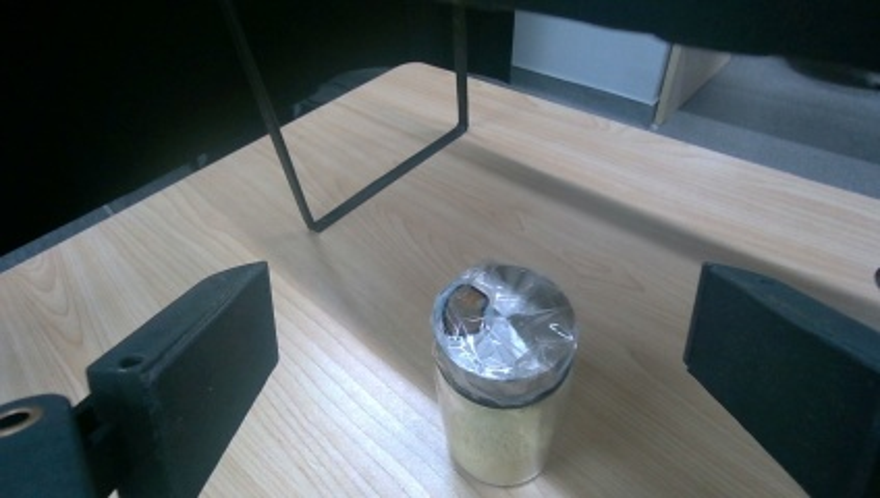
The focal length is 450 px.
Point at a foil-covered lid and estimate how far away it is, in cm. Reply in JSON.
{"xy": [503, 316], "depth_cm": 19.7}
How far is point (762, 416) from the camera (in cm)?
7.7
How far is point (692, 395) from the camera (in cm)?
28.3
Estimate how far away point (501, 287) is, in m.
0.209
